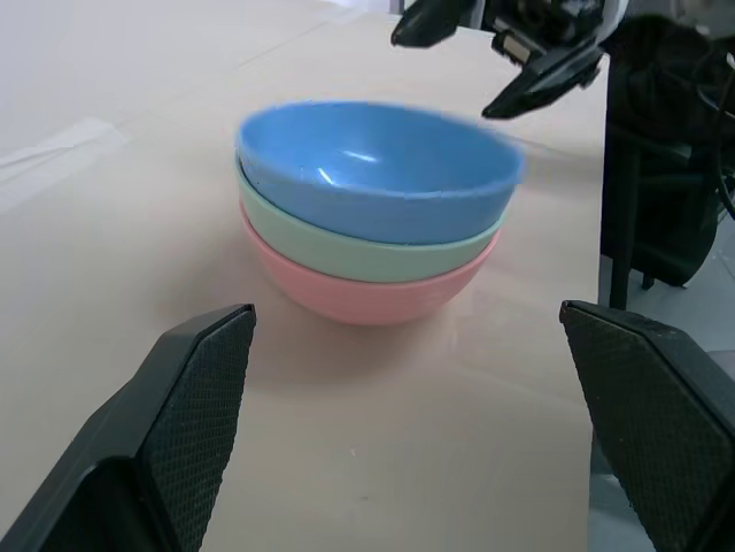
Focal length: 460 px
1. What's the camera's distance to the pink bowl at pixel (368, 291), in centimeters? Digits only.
19.6
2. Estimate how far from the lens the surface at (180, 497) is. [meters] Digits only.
0.065
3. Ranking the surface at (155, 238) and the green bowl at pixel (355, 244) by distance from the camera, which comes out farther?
surface at (155, 238)
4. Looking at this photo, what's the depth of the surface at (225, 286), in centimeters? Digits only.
25.0
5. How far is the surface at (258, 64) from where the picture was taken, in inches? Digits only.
19.6
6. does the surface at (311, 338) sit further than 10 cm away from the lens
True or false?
true
